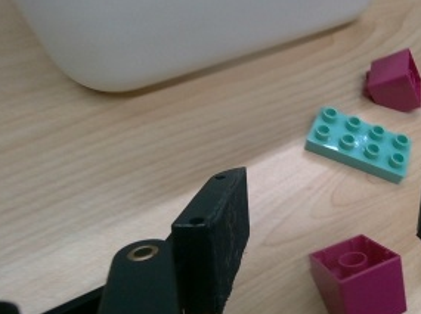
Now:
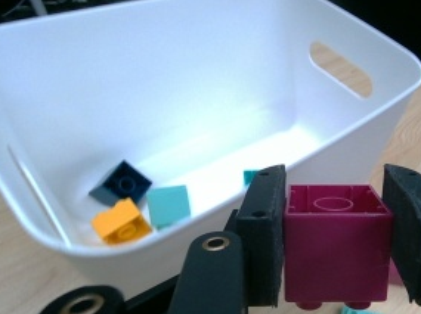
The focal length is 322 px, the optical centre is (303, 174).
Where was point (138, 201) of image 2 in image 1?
out of view
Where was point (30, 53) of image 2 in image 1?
out of view
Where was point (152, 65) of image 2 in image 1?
out of view
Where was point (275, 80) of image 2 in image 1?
out of view
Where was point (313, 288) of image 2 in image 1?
moved
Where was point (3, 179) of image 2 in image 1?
out of view
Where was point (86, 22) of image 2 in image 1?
out of view
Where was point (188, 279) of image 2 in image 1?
on the gripper
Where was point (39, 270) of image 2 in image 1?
out of view
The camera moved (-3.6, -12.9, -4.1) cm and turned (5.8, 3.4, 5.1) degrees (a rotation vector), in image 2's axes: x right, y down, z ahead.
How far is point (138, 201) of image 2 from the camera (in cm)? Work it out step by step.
Same point in image 1: out of view, so can't triangulate
Depth by eye ~ 28.0 cm
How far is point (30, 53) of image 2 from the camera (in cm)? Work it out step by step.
Same point in image 1: out of view, so can't triangulate
Depth by eye ~ 20.1 cm
